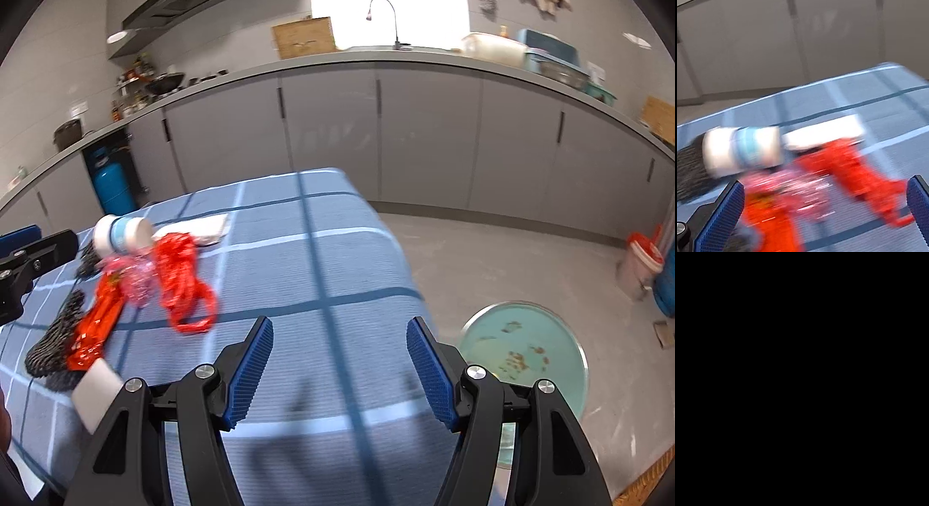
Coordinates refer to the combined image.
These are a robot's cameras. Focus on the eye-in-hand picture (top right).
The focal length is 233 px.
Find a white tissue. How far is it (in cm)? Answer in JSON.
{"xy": [826, 130], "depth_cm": 33.6}
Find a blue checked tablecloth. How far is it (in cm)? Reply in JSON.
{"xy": [920, 119], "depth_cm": 35.0}
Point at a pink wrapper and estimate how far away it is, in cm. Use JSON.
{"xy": [788, 187], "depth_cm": 25.1}
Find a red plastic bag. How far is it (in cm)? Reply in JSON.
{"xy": [856, 176], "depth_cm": 25.1}
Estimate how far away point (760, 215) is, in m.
0.236
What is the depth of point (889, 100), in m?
0.404
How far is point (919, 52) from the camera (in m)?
1.145
